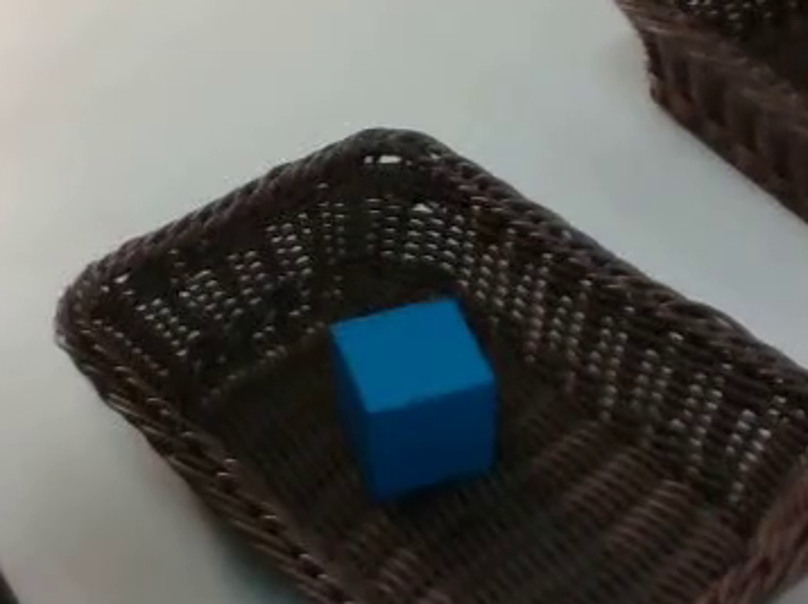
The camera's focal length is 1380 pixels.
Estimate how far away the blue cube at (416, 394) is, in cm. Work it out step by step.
Actual size ≈ 6.9 cm
Edges: (393, 308), (441, 483)
Apparent size = sqrt((441 - 393)^2 + (483 - 308)^2) = 181 px
Depth = focal length * actual size / apparent size = 1380 * 6.9 / 181 = 52.6 cm
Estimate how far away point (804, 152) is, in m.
0.605
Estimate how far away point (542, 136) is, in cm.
71.2
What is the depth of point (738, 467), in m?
0.505
